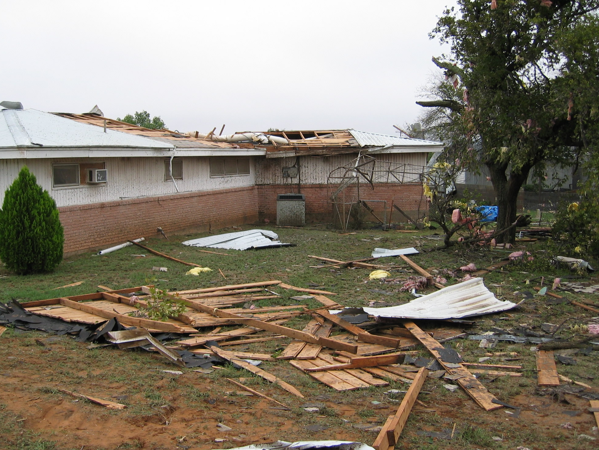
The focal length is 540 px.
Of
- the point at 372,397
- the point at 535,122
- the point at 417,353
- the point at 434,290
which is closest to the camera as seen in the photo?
the point at 372,397

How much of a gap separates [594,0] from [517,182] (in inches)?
193

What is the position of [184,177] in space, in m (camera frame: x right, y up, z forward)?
(-4.13, 1.70, 19.55)

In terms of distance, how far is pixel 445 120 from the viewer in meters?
40.9

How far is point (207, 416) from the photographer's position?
5.21 m

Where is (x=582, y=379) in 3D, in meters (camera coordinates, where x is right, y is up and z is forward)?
(3.19, -1.74, 6.17)

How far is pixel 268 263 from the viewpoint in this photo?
14.0 m

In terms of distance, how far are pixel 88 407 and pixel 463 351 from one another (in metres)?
4.74

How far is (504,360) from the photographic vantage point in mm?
6988

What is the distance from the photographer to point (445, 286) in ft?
36.8

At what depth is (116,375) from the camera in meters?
6.18

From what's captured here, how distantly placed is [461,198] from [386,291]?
249 inches

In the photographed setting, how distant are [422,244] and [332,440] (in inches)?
510

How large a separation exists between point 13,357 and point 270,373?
10.3 ft

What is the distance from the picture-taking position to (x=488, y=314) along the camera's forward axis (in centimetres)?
892

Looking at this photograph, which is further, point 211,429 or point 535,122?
point 535,122

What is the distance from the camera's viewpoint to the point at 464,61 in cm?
1396

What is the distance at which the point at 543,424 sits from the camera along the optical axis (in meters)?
5.21

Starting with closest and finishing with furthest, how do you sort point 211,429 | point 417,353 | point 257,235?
point 211,429 < point 417,353 < point 257,235

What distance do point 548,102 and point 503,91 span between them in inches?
42.1

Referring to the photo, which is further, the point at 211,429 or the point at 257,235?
the point at 257,235

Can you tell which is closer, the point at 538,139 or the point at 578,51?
the point at 578,51

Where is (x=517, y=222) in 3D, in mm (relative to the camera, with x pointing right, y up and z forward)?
(7067, 92, 17625)
